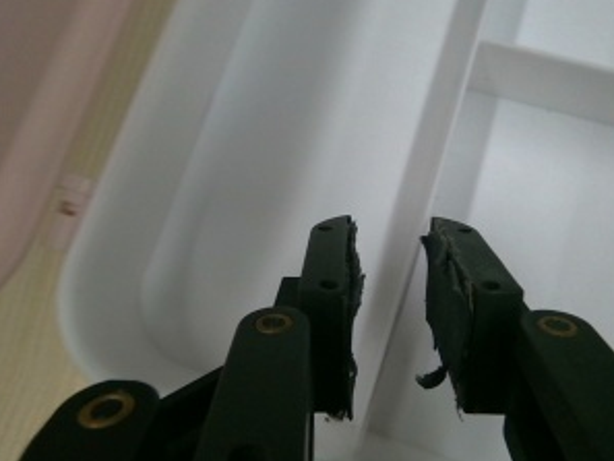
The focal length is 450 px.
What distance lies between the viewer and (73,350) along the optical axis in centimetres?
10.8

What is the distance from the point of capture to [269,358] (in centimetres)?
6.7

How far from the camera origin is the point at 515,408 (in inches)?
2.68

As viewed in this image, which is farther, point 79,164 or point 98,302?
point 79,164

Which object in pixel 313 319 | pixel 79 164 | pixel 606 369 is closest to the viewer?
pixel 606 369

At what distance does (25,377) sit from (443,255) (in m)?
0.251

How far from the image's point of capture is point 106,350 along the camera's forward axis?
0.115 metres

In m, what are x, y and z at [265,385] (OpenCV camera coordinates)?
(-0.005, 0.021, 0.062)

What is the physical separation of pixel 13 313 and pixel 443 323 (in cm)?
25.7

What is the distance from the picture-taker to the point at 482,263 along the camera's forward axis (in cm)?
7.8

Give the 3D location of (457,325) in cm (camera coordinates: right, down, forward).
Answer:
(2.6, 1.7, 7.6)

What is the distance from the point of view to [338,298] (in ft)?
0.260

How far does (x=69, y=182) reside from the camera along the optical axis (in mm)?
271

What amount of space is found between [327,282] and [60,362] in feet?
0.727

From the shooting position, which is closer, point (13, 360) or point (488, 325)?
point (488, 325)

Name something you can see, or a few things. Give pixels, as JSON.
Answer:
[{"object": "white tray", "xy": [577, 193]}]

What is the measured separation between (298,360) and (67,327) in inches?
2.78

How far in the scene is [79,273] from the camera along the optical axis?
4.52 inches
